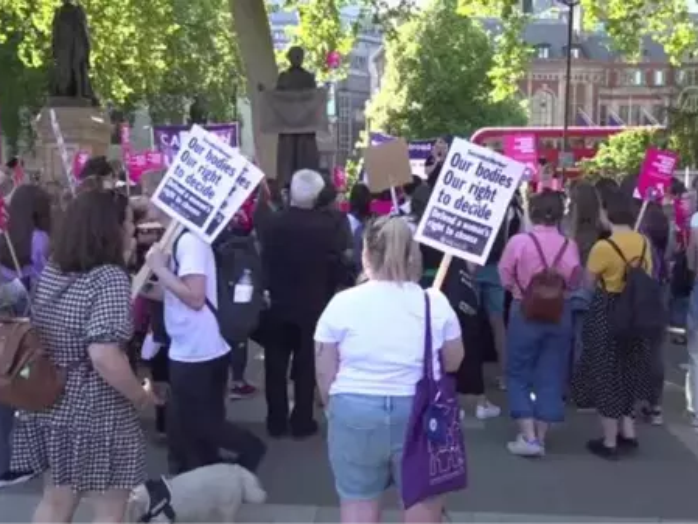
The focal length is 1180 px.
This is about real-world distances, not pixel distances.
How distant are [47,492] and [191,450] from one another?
1775 millimetres

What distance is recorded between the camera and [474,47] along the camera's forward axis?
6138cm

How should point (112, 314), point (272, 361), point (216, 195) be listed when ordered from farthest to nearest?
point (272, 361) > point (216, 195) > point (112, 314)

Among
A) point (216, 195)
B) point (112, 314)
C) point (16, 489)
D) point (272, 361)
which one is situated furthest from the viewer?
point (272, 361)

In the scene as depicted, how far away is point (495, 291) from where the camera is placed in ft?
29.7

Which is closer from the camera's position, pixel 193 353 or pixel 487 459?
pixel 193 353

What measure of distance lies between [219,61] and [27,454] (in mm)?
38750

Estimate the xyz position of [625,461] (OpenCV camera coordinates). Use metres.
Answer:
(1.74, 1.25, 7.39)

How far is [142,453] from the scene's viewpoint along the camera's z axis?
4444mm

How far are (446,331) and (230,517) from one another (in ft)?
5.78

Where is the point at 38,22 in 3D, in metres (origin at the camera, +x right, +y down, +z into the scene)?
(-6.58, -5.06, 24.99)

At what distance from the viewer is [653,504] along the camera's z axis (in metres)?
6.44

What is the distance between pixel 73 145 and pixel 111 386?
12.1 meters

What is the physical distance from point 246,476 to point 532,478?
1.97 m

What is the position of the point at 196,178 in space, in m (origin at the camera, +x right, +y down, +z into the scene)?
(-0.71, -0.39, 5.48)

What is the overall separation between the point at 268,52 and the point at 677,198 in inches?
369

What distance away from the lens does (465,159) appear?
546cm

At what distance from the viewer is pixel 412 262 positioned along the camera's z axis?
14.4 feet

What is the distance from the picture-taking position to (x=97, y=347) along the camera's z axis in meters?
4.12

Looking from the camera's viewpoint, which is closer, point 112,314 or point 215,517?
point 112,314

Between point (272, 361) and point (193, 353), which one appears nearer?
point (193, 353)

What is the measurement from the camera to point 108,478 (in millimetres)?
4328

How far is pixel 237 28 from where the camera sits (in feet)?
65.3
